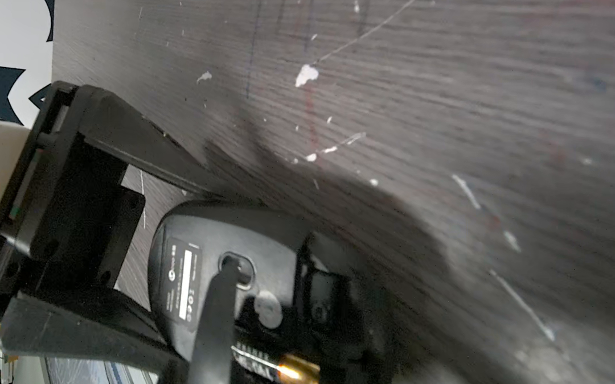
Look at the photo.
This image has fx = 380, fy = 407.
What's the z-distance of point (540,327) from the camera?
4.0 inches.
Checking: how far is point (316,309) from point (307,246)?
0.6 inches.
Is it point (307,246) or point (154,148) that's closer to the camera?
Point (307,246).
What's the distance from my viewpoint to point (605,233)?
3.6 inches.
